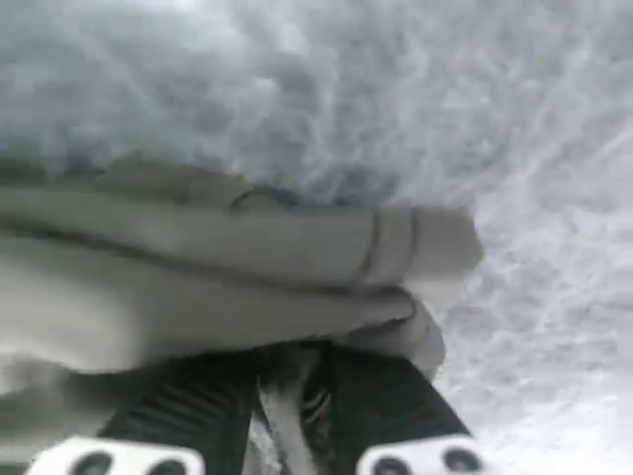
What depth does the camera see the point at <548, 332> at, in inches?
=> Roughly 5.7 inches.
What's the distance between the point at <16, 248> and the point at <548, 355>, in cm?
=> Roughly 15.8 centimetres.
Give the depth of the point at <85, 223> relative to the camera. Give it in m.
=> Roughly 0.087 metres.
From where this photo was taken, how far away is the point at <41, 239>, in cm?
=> Roughly 8.9 centimetres.
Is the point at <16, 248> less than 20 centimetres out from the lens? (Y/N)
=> Y.
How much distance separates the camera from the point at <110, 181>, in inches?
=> Roughly 3.5 inches.
